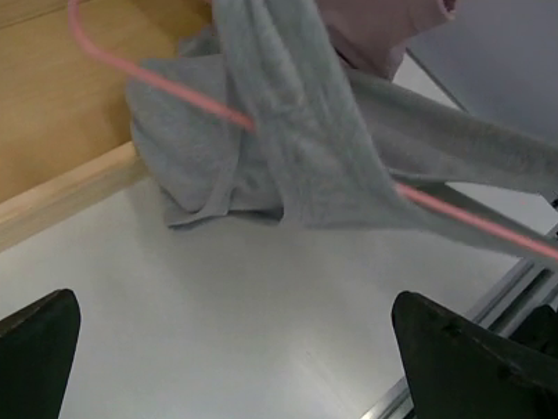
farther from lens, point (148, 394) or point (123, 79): Point (123, 79)
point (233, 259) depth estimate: 0.52 m
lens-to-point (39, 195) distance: 0.43 m
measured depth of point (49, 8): 0.57 m
